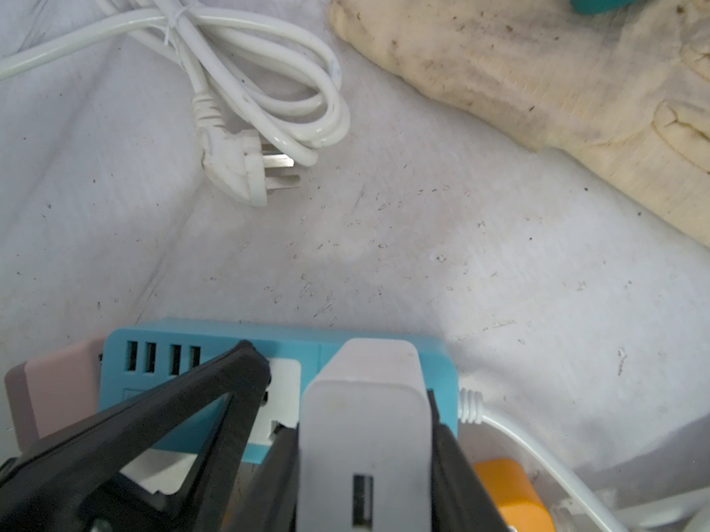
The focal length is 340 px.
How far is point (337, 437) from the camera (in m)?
0.081
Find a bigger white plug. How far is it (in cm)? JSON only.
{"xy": [238, 159], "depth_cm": 15.6}
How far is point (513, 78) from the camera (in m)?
0.161
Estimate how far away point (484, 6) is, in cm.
17.3
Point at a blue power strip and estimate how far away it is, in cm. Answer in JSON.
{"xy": [150, 352], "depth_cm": 15.3}
